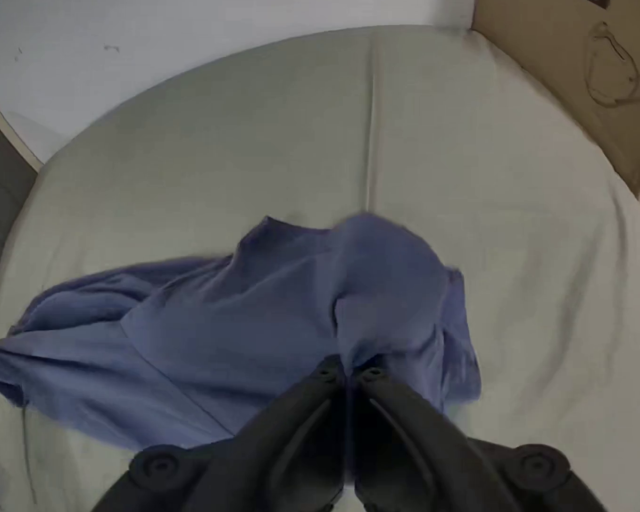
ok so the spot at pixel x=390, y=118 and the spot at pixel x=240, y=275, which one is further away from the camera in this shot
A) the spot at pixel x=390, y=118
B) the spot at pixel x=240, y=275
A)
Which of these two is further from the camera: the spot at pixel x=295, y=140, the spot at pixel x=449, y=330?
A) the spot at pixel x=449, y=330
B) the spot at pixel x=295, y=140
B)
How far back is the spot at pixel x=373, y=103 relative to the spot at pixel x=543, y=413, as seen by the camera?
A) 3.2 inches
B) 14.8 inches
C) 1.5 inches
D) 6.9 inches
D)
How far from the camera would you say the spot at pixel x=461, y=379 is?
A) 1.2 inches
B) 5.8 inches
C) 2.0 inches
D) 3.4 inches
B)
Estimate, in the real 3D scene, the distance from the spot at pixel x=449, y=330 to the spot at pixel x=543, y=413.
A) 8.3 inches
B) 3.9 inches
B)
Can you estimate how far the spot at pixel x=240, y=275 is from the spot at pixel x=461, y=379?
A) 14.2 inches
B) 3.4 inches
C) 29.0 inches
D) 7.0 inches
D)
